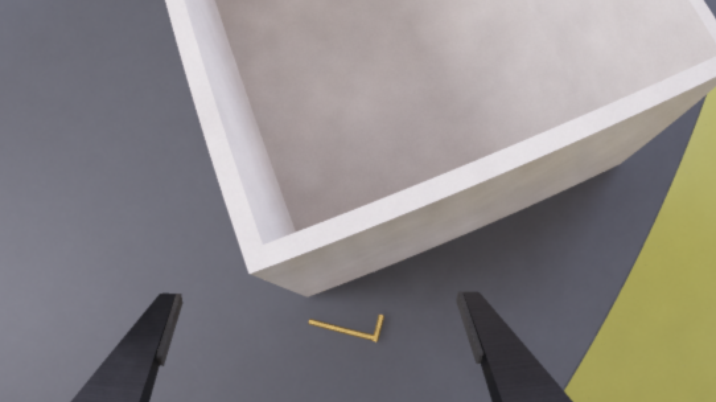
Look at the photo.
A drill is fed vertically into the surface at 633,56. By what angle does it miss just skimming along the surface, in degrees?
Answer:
0 deg
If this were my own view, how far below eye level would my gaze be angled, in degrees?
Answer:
77 deg
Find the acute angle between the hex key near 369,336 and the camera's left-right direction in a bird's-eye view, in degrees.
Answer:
14 deg
